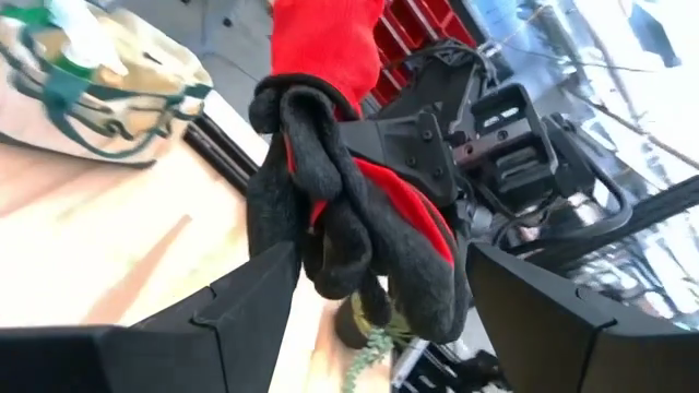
Along the tool axis, the glove cuff at pixel (x=280, y=82) sits beyond the tool tip by 7.2 centimeters.
The bag at pixel (x=107, y=116) lies roughly 37.2 centimeters from the fingertips.
The gripper's vertical error to the glove cuff at pixel (x=280, y=82), expressed in its own frame, is 5.1 centimeters up.
In the photo, the glove cuff at pixel (x=280, y=82) is found to the left of the gripper.
